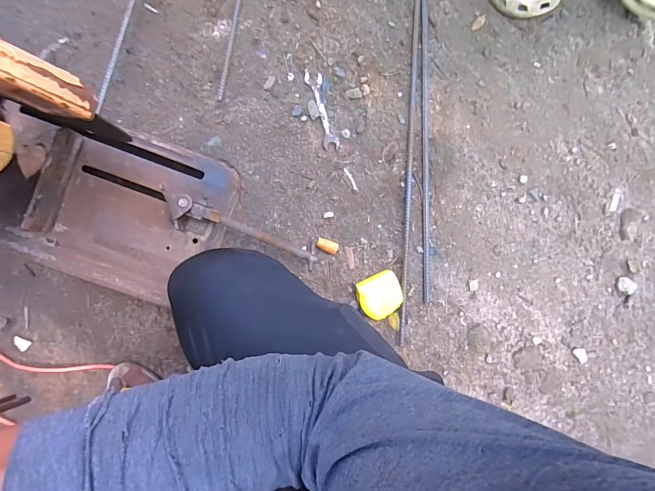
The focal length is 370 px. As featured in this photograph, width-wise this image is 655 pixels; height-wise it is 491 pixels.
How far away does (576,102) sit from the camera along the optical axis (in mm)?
814

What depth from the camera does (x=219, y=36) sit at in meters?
0.74

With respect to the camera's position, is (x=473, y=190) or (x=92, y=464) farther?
(x=473, y=190)

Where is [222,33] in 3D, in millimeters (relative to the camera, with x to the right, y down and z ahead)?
(-211, -425, 737)

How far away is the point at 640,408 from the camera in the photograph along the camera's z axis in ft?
2.65

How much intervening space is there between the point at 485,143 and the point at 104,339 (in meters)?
0.87

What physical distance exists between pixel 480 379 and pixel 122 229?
2.507 feet

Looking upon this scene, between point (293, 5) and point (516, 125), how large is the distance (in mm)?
532

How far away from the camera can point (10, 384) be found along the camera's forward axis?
2.272ft

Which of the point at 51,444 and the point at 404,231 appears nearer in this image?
the point at 51,444

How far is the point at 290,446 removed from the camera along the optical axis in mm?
231

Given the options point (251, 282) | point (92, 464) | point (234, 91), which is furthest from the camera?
point (234, 91)

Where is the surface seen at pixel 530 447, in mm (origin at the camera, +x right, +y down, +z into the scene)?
(91, 91, 166)

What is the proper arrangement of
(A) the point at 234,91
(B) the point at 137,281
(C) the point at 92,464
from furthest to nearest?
(A) the point at 234,91
(B) the point at 137,281
(C) the point at 92,464

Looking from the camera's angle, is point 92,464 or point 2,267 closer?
point 92,464

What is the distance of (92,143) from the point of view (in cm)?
64.3

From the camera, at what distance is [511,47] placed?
80.0cm

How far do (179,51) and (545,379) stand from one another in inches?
39.90

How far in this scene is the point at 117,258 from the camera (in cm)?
64.3

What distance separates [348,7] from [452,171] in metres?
0.41

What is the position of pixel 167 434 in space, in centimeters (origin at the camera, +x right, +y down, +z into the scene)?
(-9.3, 10.9, 21.2)

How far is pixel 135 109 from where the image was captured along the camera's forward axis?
72.3 centimetres

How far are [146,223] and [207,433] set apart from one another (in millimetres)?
514
